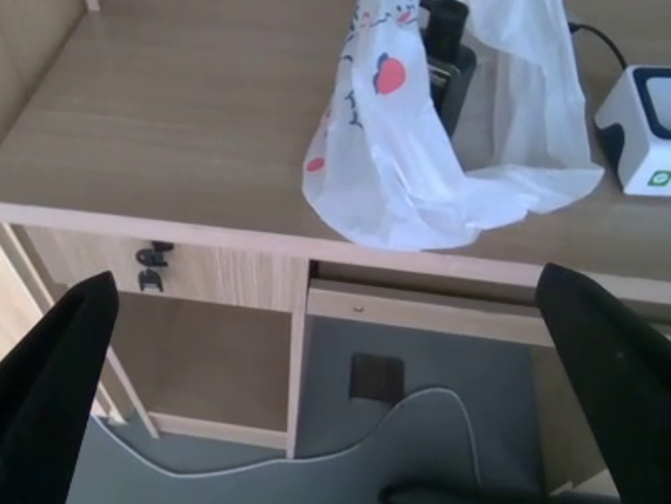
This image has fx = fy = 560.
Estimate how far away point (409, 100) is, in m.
0.393
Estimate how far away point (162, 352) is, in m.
1.055
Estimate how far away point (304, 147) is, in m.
0.551
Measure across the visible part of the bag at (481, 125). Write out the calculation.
Physical span ≈ 24.4 cm
Edge pixels: (321, 125), (585, 125)
Span in the image = 585 − 321 = 264 px
